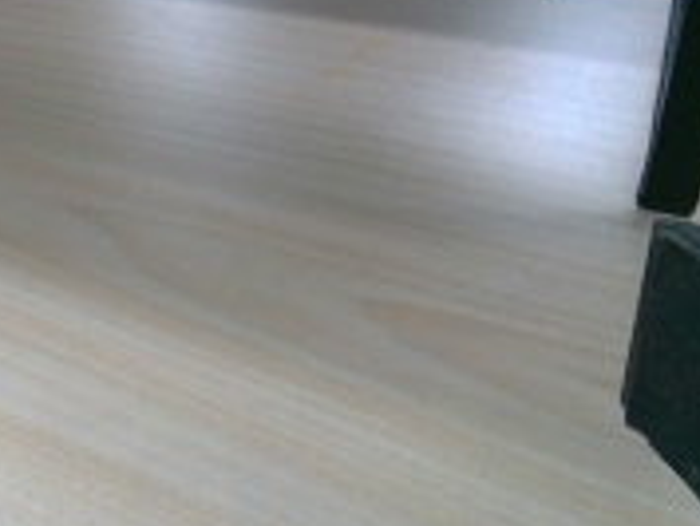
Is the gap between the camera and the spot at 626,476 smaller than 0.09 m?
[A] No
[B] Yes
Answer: A
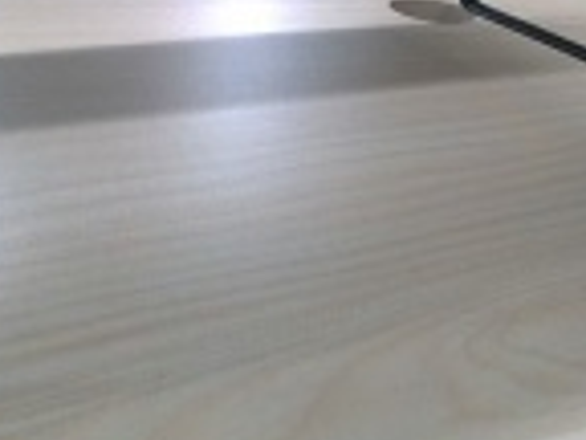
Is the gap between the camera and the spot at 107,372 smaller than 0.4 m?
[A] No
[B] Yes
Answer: B
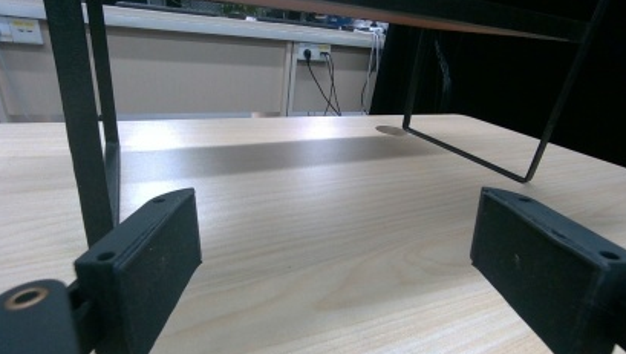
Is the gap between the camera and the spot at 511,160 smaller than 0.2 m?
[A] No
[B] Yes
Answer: A
